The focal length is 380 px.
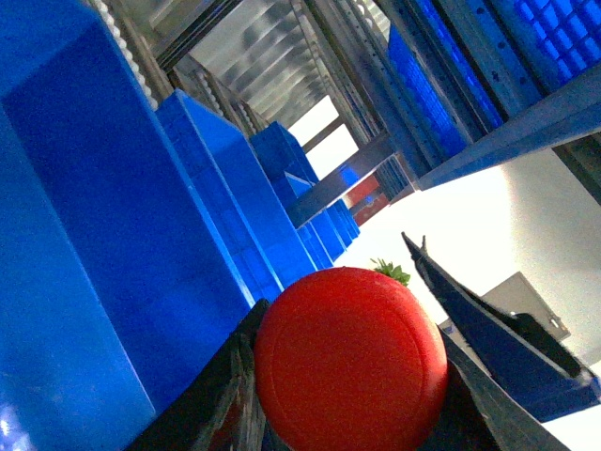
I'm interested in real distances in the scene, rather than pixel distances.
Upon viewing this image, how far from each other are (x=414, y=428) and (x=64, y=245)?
45.6cm

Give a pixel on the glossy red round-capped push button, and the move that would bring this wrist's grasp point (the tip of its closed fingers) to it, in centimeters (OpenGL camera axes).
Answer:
(349, 361), offset (0.1, -0.4, 3.0)

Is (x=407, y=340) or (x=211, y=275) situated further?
(x=211, y=275)

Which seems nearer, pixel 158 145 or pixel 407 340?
pixel 407 340

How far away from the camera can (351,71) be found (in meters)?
0.88

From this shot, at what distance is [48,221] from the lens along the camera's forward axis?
1.372 feet

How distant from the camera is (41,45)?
1.294 feet

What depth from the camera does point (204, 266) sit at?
0.41 metres

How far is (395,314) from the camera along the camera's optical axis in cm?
7.3

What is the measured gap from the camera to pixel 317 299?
74mm

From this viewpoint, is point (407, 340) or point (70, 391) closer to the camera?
point (407, 340)

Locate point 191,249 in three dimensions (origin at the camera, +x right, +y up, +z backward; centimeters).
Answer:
(-11.9, -2.1, -40.9)

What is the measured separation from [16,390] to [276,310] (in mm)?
341

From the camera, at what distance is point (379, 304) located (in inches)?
2.87

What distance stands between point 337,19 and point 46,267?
2.575ft

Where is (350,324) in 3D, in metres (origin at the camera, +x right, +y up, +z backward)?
(0.010, -0.018, -0.073)

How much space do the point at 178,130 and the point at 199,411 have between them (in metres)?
0.57

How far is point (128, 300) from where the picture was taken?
42.0 centimetres
